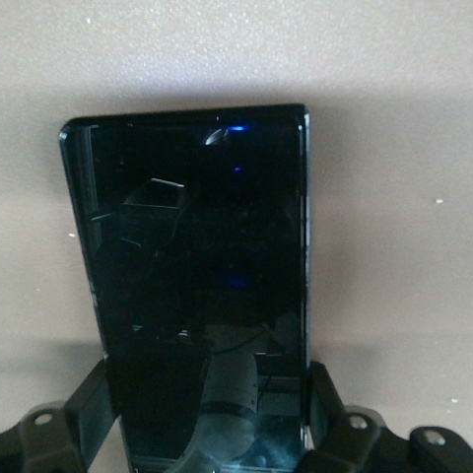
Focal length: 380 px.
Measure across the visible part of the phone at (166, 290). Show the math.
Real span ≈ 6.8 cm
Edge pixels: (91, 292), (306, 287)
Span in pixels = √((306 - 91)² + (292 - 287)²) = 215 px
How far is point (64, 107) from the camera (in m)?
0.112
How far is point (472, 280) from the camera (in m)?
0.132
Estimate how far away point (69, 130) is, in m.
0.104
